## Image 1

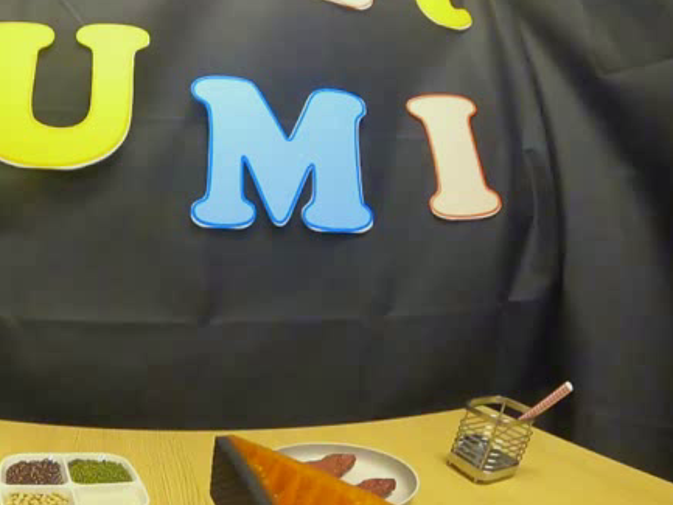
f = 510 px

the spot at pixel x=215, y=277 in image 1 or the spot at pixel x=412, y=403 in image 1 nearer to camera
spot at pixel x=215, y=277 in image 1
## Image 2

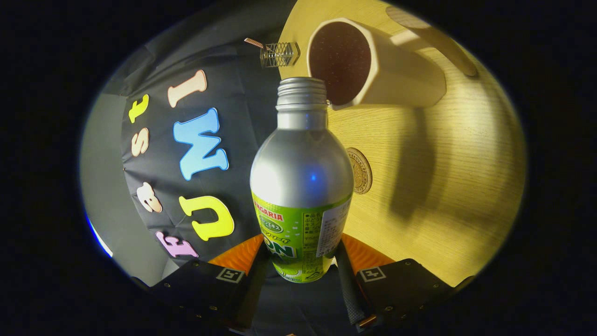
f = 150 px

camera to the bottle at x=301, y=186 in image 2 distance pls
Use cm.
7.0
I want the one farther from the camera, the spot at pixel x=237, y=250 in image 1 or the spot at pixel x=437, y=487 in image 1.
spot at pixel x=237, y=250 in image 1
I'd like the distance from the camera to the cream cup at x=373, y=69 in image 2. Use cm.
6.2
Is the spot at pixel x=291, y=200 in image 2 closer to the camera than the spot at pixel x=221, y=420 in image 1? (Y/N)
Y.
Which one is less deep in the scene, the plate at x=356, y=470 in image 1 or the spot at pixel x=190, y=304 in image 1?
plate at x=356, y=470 in image 1
